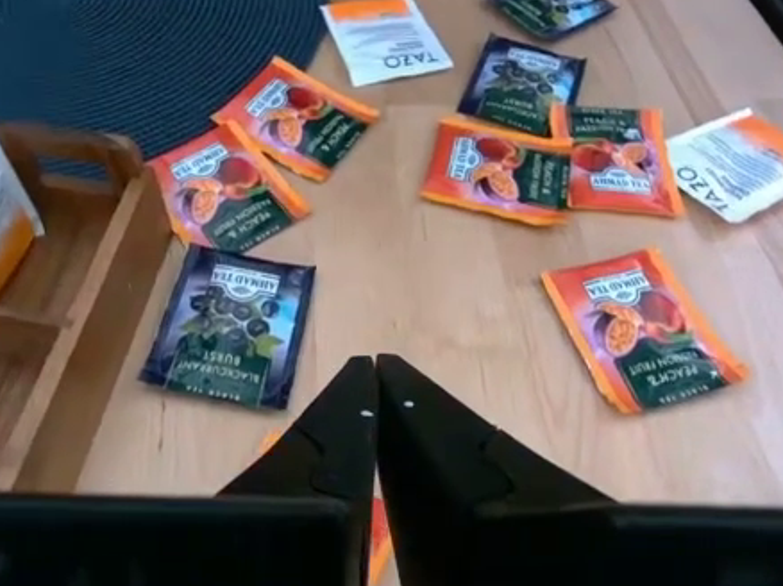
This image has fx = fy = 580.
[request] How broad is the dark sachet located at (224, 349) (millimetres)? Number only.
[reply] 62
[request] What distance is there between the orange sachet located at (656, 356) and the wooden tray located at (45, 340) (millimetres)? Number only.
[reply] 263
